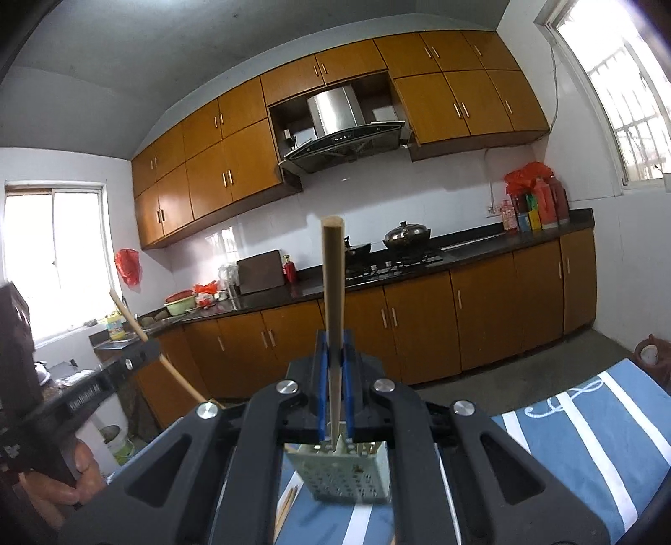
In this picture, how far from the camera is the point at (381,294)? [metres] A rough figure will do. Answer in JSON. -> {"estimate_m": 1.4}
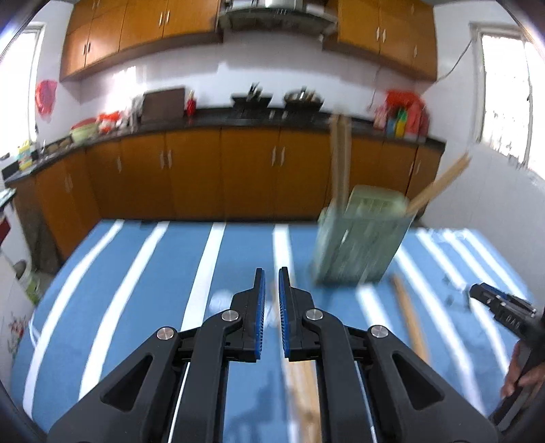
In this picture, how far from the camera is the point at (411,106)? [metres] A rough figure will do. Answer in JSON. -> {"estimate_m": 1.4}
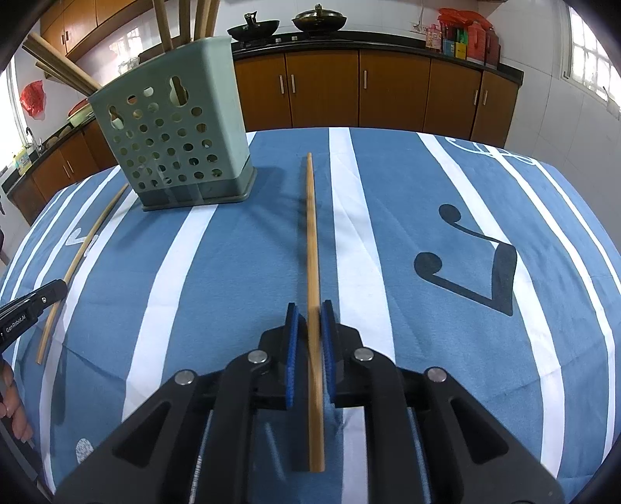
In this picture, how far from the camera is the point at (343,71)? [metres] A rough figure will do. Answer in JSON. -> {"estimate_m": 1.0}
